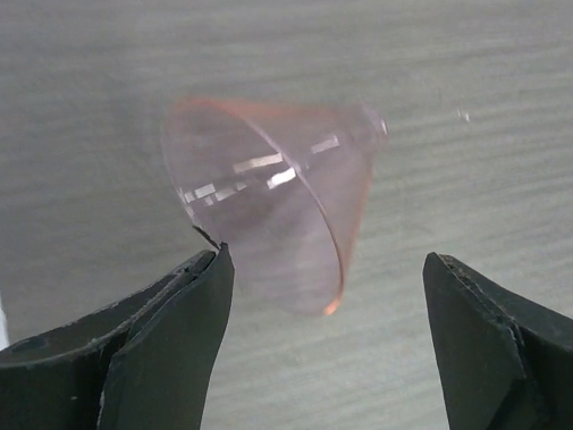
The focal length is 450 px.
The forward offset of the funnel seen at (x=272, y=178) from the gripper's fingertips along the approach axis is 0.099m.
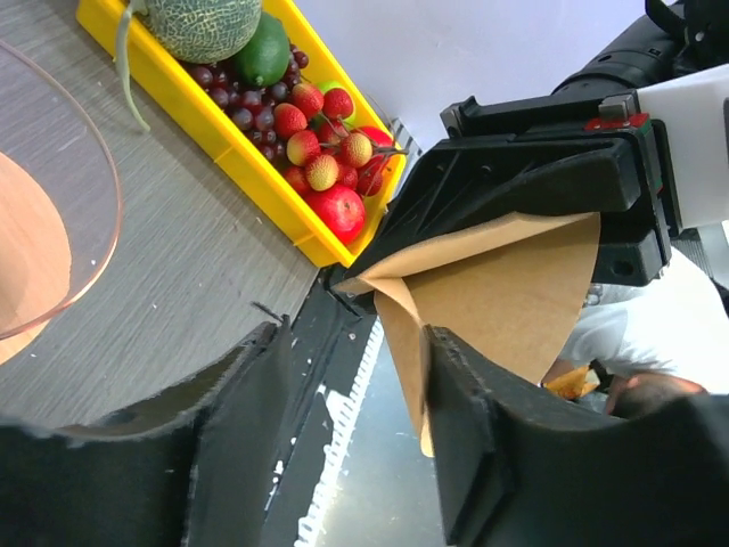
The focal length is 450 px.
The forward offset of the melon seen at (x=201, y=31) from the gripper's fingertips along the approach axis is 0.316m.
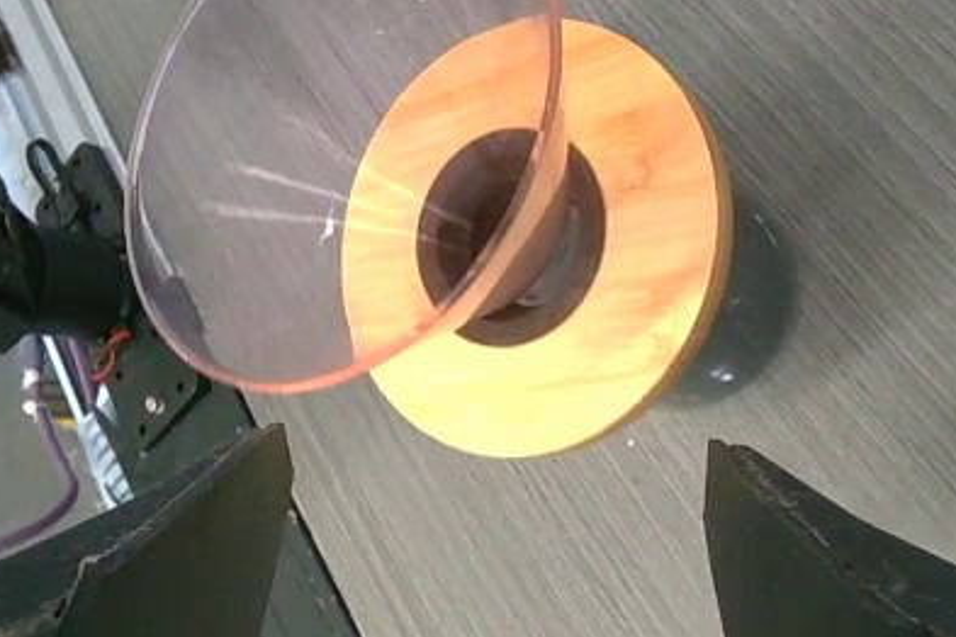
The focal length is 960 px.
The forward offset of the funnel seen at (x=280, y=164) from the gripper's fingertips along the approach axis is 0.110m.
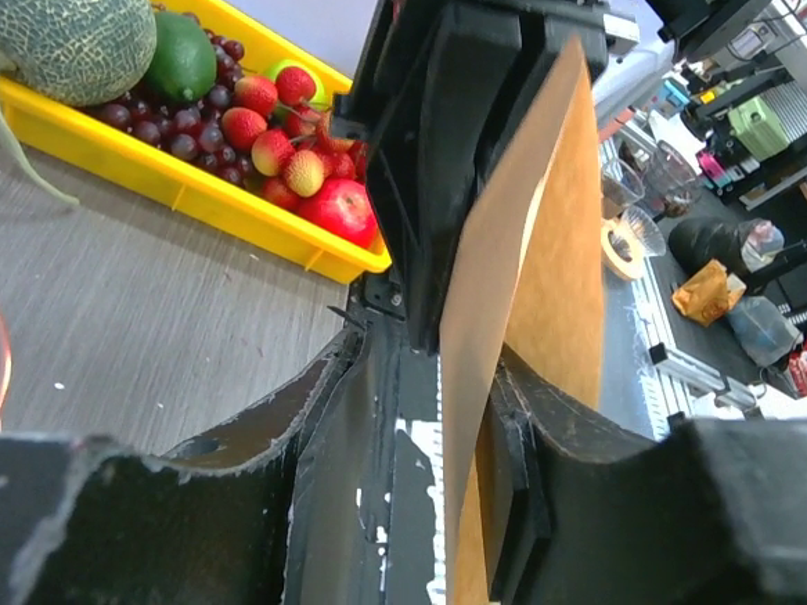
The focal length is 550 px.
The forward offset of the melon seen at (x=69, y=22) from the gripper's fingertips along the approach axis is 0.263m.
